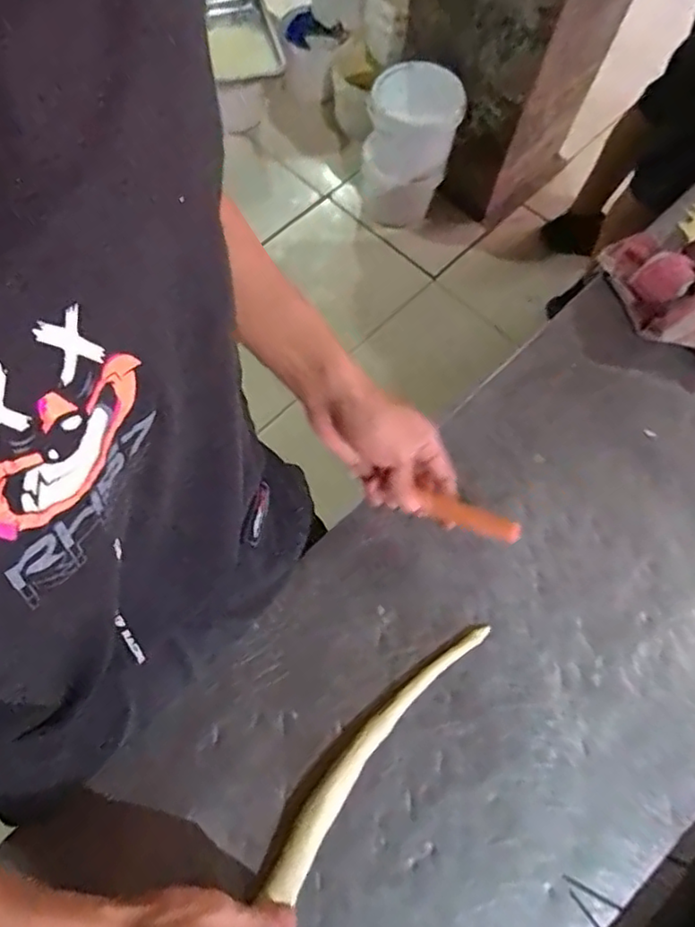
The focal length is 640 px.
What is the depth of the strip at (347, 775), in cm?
48.2
